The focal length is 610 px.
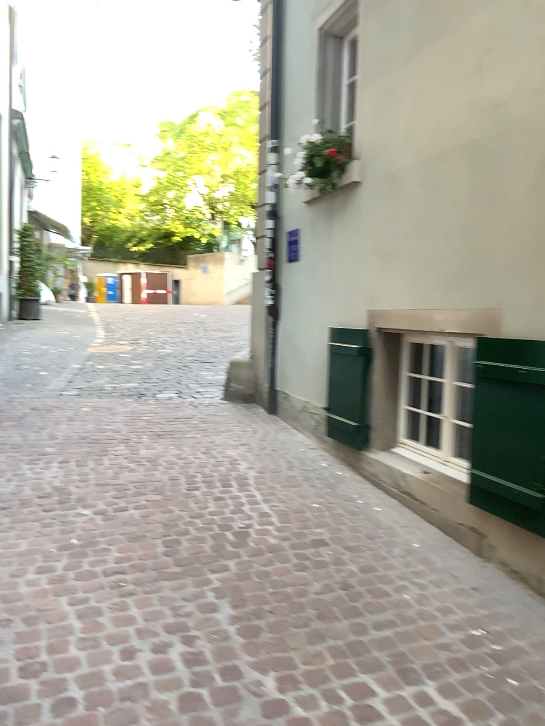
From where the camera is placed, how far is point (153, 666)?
208 centimetres

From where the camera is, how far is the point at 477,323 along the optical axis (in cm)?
314

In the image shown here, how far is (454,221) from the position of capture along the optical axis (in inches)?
130

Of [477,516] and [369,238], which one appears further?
[369,238]

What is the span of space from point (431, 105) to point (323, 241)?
5.39 feet

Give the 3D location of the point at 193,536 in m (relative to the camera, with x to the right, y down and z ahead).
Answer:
(-0.40, 0.93, 3.12)

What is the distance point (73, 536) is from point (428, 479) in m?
2.00

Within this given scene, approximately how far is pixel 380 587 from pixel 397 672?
58 centimetres

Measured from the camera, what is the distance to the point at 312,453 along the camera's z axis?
4680mm

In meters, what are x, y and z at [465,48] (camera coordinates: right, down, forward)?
(1.02, -1.61, 3.17)

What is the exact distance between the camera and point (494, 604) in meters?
2.56

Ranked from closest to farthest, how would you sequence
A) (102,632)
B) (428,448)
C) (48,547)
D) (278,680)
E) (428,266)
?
(278,680) → (102,632) → (48,547) → (428,266) → (428,448)

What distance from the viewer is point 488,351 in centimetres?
288

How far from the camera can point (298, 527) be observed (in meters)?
3.27

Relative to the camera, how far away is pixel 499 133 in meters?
2.93

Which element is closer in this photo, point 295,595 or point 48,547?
point 295,595

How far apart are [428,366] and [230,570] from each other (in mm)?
2016

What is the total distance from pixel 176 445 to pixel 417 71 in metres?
3.10

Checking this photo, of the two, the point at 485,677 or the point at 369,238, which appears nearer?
the point at 485,677

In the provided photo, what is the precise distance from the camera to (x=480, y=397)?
2.91m

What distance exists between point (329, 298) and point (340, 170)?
100cm

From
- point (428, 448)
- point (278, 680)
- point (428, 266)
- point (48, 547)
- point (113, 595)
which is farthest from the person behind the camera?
point (428, 448)

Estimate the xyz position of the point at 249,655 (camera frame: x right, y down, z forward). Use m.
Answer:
(-0.08, 1.07, 2.16)
